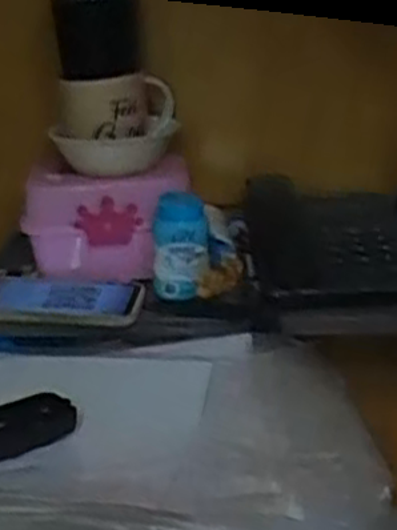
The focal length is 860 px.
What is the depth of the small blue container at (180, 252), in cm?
81.8
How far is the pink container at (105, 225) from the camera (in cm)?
86.9
